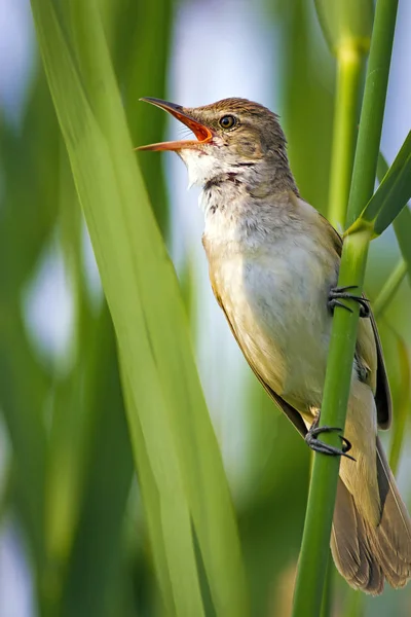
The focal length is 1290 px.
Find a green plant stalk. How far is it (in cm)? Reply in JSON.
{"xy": [333, 419], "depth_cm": 41.7}
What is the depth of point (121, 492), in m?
0.459
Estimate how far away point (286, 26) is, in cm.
56.4
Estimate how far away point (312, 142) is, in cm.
57.2
